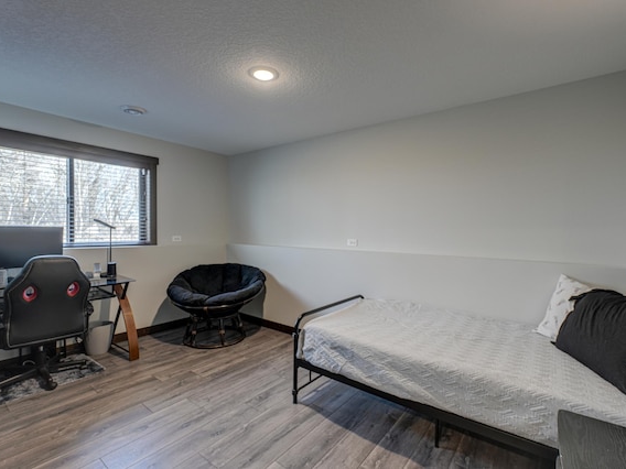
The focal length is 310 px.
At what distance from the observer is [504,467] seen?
1738 mm

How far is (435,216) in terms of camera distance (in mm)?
2992

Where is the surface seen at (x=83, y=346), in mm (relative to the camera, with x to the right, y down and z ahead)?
(-2481, 1210, 3411)

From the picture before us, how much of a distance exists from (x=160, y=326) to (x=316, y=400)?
2632 millimetres

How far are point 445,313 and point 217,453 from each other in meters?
2.06

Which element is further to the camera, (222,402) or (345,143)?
(345,143)

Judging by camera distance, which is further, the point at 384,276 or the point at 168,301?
the point at 168,301

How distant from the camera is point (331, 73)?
227 cm

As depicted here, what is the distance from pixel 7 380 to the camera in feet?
8.76

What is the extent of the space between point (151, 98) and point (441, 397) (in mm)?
3238

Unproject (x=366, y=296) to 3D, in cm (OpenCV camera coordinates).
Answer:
(59, 68, 334)

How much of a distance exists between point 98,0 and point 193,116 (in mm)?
1607

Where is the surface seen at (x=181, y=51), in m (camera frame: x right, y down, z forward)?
(-0.85, -1.19, 2.02)

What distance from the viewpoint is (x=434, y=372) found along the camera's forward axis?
1.80 metres

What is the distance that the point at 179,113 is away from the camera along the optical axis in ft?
10.3

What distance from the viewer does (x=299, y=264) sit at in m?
3.91

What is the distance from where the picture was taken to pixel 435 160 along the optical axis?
299cm

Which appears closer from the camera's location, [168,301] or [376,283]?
[376,283]

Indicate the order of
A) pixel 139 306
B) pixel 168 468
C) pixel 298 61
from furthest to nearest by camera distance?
1. pixel 139 306
2. pixel 298 61
3. pixel 168 468

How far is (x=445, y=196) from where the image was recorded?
9.62 feet

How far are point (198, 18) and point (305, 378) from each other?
111 inches

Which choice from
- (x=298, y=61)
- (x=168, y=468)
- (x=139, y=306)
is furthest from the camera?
(x=139, y=306)

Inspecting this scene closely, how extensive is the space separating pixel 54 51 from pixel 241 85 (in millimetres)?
1193
